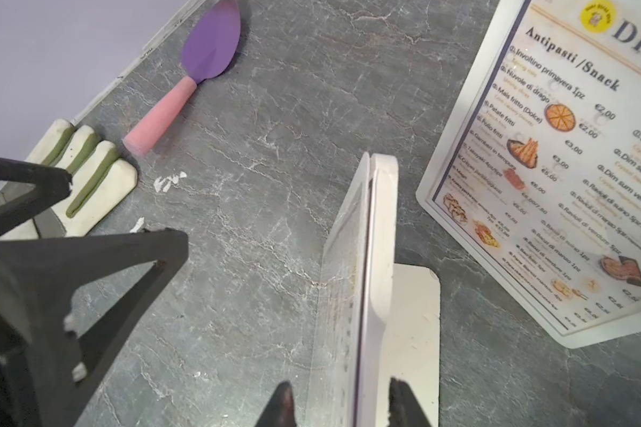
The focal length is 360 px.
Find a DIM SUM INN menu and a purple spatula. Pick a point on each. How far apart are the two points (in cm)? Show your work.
DIM SUM INN menu: at (636, 173), depth ≈ 17.2 cm
Purple spatula: at (209, 51), depth ≈ 43.0 cm
Difference in the image plane ≈ 33.6 cm
Depth difference = 43.0 - 17.2 = 25.8 cm
Straight-line distance = √(difference in the image plane² + depth difference²) = √(33.6² + 25.8²) = 42.4 cm
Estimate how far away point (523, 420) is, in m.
0.275
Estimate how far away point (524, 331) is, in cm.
29.3
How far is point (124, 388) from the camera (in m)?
0.331
